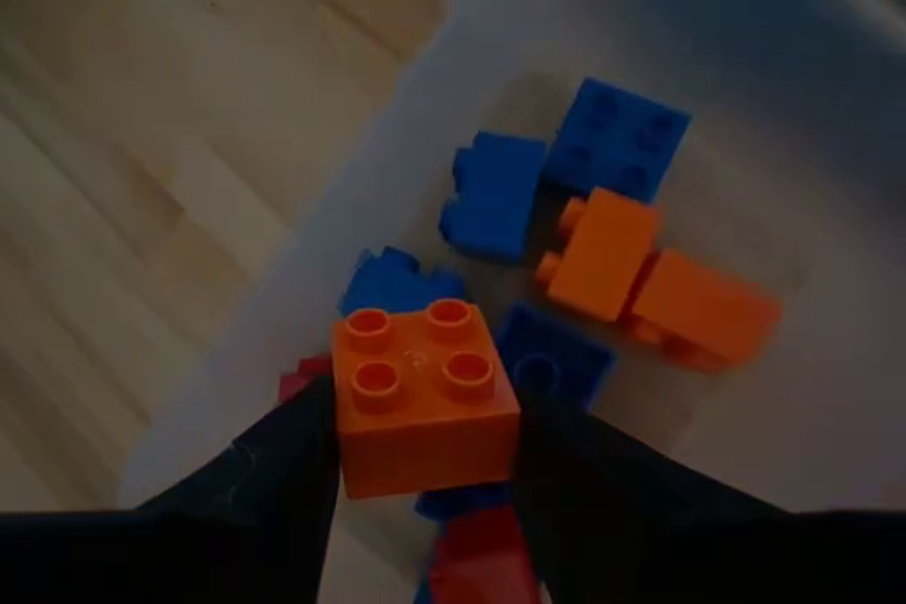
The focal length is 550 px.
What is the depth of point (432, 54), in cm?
18.3
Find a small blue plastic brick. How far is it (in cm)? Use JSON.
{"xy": [623, 131], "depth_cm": 14.9}
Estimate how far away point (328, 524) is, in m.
0.096
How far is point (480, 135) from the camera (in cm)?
14.8
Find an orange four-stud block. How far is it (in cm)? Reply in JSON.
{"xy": [700, 316], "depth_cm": 13.6}
